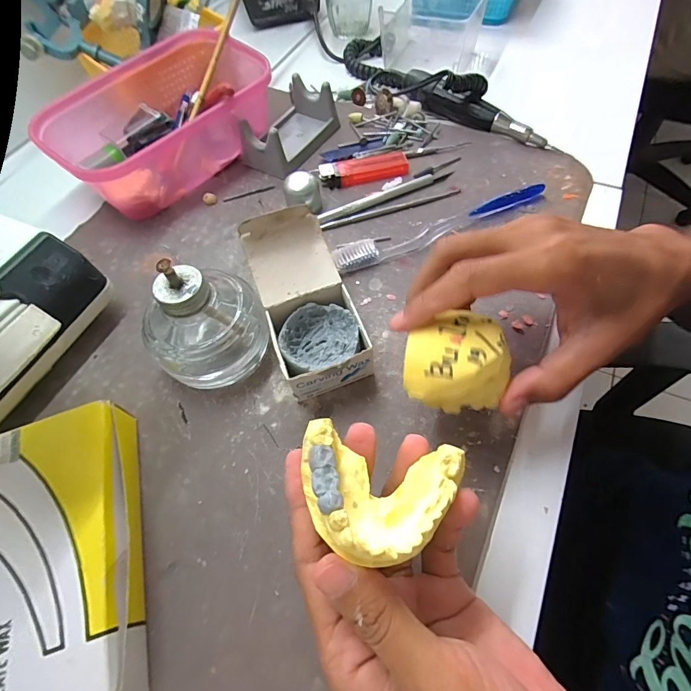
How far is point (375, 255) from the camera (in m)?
0.31
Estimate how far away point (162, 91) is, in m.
0.33
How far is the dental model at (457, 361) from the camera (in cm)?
20.2
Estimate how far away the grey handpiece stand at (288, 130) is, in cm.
37.2
